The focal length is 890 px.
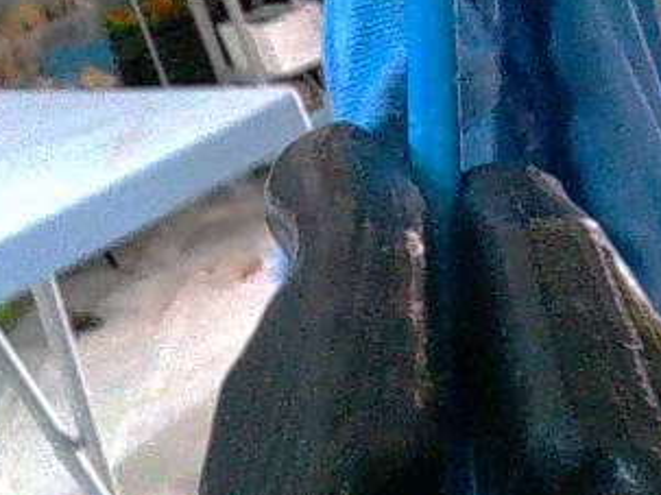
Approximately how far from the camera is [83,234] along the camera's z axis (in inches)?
25.47

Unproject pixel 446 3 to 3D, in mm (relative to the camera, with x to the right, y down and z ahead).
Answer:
(13, -27, 96)

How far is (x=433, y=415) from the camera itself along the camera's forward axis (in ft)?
0.206

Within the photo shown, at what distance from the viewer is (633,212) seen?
12.4 cm

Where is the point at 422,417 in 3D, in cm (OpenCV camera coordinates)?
(0.6, 1.2, 6.2)

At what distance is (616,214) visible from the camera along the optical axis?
125 mm

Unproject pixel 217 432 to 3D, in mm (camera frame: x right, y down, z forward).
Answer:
(-8, 13, 65)

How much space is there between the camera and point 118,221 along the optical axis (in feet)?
2.169

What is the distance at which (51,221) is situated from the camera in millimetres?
634

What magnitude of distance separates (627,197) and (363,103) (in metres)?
0.040

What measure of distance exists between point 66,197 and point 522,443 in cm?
63.8

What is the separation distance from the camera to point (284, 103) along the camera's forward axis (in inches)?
28.77

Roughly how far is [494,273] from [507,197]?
11mm

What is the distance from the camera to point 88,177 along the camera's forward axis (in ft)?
2.284

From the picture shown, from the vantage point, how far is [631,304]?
0.069 m
